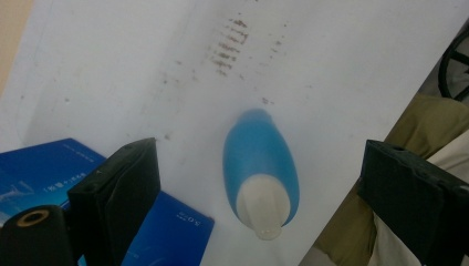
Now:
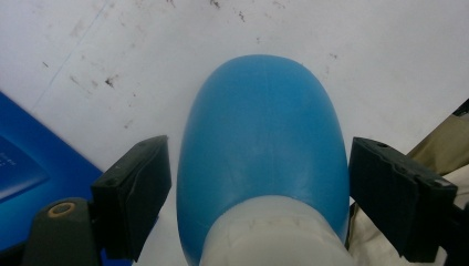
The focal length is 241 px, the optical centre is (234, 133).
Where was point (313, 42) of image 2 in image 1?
[292, 81]
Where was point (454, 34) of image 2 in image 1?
[389, 52]
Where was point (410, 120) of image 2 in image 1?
[378, 116]
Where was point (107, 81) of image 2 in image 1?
[166, 137]
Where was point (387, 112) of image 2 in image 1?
[359, 115]
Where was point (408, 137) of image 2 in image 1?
[380, 129]
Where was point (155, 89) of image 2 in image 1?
[196, 135]
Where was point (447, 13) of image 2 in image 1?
[379, 41]
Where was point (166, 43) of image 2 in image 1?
[198, 105]
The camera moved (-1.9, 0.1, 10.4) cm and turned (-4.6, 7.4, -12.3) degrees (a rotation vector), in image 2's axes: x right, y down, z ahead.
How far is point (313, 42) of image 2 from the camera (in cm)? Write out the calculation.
Match in image 1: (292, 81)
Lens distortion: small
With the camera's turn undone = (292, 81) rotated by (4.6, -7.4, 12.3) degrees = (273, 72)
Parallax in x = 273 − 313 = -40 px
Pixels from centre = 273 − 234 = 39 px
Depth = (focal length × move right − pixels from centre × move ahead) / parallax = (241 × (-1.9) − 39 × 10.4) / (-40) = (-457.9 − 405.6) / (-40) = -863.5 / (-40) = 21.6 cm
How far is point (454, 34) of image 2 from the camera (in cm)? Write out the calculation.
Match in image 1: (389, 52)
Lens distortion: small
With the camera's turn undone = (389, 52) rotated by (4.6, -7.4, 12.3) degrees = (366, 67)
Parallax in x = 366 − 454 = -88 px
Pixels from centre = 366 − 234 = 132 px
Depth = (focal length × move right − pixels from centre × move ahead) / parallax = (241 × (-1.9) − 132 × 10.4) / (-88) = (-457.9 − 1372.8) / (-88) = -1830.7 / (-88) = 20.8 cm
